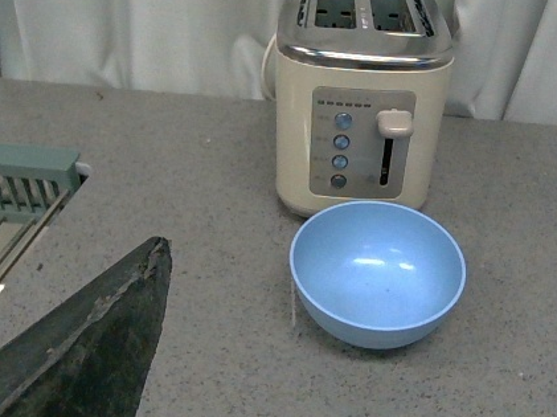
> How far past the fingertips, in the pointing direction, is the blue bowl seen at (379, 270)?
Looks like 27.3 centimetres.
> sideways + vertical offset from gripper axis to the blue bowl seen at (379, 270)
Move the gripper 2.8 centimetres to the right and 24.8 centimetres down.
